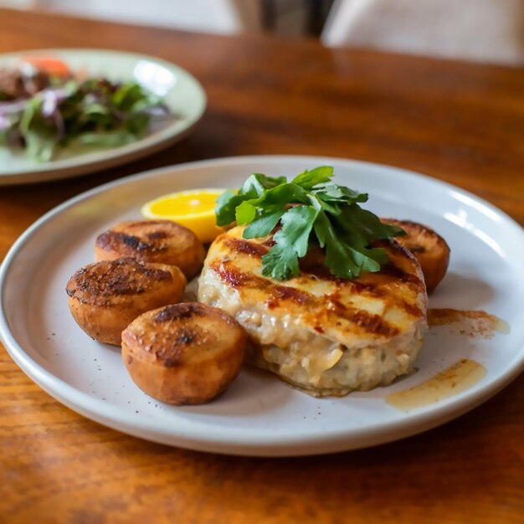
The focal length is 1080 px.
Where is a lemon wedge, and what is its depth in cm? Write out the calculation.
Location: (187, 211)
Edges: (145, 203), (215, 216)
Span in the image = √((215 − 145)² + (216 − 203)²) = 71 px
Physical span ≈ 4.0 cm
Depth = focal length × physical span ÷ span in the image = 1080 × 4.0 ÷ 71 = 60.8 cm
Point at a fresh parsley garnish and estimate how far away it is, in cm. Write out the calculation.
Location: (308, 223)
Edges: (218, 199), (403, 233)
Span in the image = √((403 − 218)² + (233 − 199)²) = 188 px
Physical span ≈ 8.8 cm
Depth = focal length × physical span ÷ span in the image = 1080 × 8.8 ÷ 188 = 50.6 cm
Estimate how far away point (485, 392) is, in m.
0.44
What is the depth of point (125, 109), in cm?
76.9
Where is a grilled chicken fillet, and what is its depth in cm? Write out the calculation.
Location: (321, 315)
Edges: (200, 284), (421, 342)
Span in the image = √((421 − 200)² + (342 − 284)²) = 228 px
Physical span ≈ 9.9 cm
Depth = focal length × physical span ÷ span in the image = 1080 × 9.9 ÷ 228 = 46.9 cm
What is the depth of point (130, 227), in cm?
55.4
